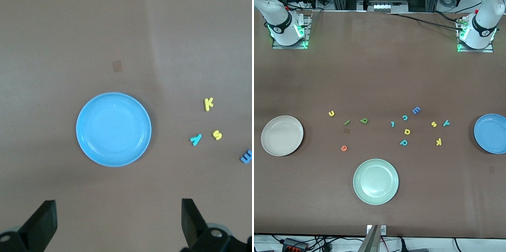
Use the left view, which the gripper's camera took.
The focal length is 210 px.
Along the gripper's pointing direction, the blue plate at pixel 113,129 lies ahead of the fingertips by 16.4 inches.
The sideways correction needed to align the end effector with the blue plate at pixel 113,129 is 1.7 inches to the left.
